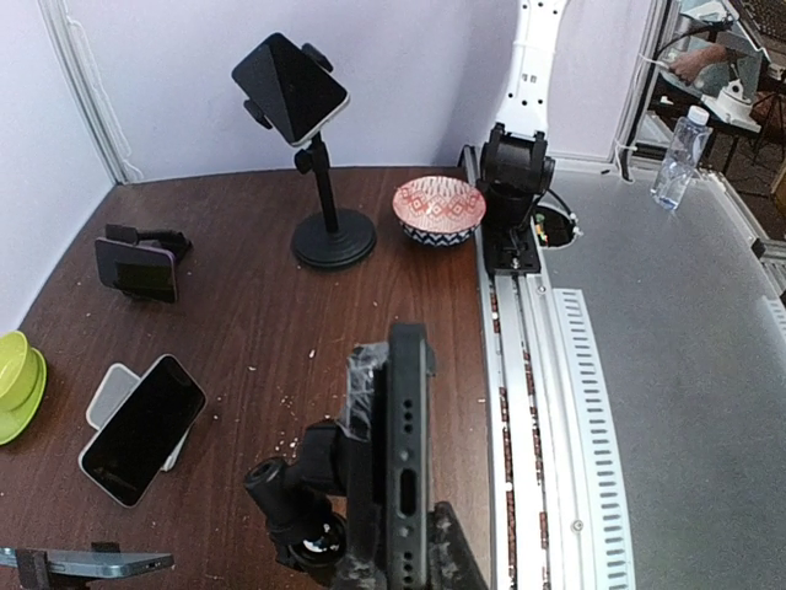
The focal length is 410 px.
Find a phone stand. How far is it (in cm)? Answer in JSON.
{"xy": [118, 381], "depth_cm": 31.4}
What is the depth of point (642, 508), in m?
0.314
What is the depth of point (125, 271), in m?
0.453
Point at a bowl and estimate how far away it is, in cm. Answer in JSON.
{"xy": [440, 209], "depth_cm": 55.7}
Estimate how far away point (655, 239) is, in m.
0.545
